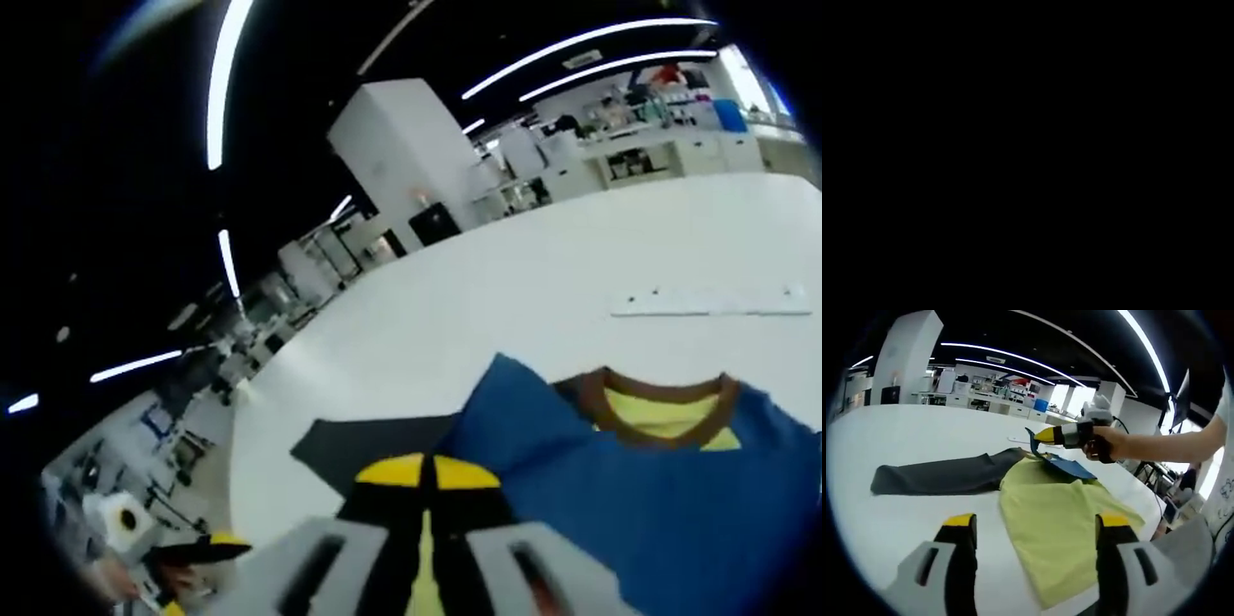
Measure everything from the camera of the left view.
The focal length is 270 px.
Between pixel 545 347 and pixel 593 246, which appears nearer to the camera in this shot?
pixel 545 347

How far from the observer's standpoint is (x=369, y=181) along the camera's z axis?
267.6 centimetres

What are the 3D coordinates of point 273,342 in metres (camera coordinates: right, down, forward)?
(-2.436, 0.220, 3.920)

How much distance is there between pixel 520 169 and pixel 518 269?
1.88 m

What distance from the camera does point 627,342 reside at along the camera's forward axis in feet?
0.70

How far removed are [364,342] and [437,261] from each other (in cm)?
40.0

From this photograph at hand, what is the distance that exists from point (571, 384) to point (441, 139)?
2.79 meters

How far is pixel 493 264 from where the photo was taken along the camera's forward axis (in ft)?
1.91

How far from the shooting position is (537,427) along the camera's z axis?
173 mm

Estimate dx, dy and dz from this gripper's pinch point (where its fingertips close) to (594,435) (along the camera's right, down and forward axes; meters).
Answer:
(0.114, 0.023, 0.029)

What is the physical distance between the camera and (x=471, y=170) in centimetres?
216.7

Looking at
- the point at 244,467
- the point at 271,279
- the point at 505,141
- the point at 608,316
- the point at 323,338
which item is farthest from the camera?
the point at 271,279

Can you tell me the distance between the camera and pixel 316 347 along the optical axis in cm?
89.0

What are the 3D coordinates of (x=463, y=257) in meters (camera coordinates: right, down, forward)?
(0.113, -0.205, 0.754)

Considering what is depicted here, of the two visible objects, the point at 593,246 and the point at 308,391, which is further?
the point at 308,391

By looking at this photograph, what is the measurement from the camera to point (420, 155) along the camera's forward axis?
6.953 feet

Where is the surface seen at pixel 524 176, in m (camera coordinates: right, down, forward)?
(0.820, -1.239, 1.836)

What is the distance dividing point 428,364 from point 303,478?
257mm

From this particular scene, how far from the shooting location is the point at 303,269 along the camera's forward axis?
5.00 m

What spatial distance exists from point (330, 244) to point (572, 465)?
229.55 inches

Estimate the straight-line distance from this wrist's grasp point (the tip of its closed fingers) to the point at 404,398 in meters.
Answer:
0.23

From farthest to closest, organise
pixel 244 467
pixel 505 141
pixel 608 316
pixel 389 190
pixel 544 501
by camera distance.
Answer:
pixel 389 190 > pixel 505 141 > pixel 244 467 > pixel 608 316 > pixel 544 501

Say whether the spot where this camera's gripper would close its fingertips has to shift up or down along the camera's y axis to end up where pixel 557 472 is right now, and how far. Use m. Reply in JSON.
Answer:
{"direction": "down", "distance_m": 0.044}

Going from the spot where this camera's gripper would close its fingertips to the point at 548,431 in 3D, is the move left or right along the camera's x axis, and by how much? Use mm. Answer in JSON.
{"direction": "right", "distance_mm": 77}

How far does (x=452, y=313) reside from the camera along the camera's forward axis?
48.8 centimetres

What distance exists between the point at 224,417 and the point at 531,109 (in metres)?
6.32

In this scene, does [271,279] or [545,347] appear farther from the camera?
[271,279]
